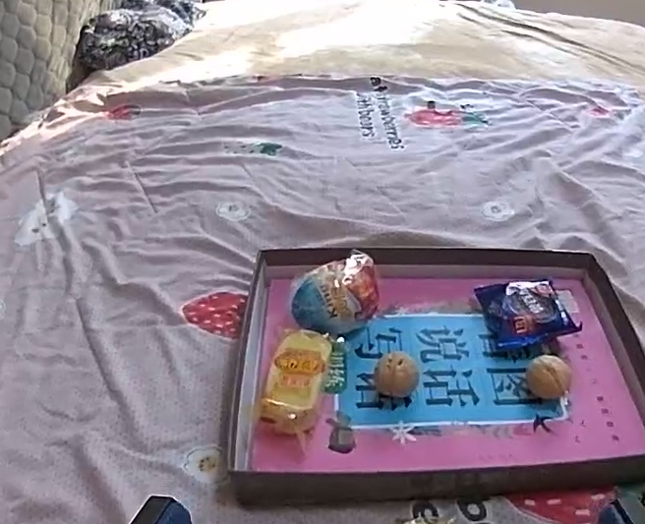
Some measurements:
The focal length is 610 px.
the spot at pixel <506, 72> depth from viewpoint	106 centimetres
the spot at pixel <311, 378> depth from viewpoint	41 centimetres
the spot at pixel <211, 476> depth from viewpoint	38 centimetres
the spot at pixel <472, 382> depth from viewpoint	44 centimetres
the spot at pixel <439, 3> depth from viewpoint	152 centimetres
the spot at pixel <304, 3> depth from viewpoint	152 centimetres
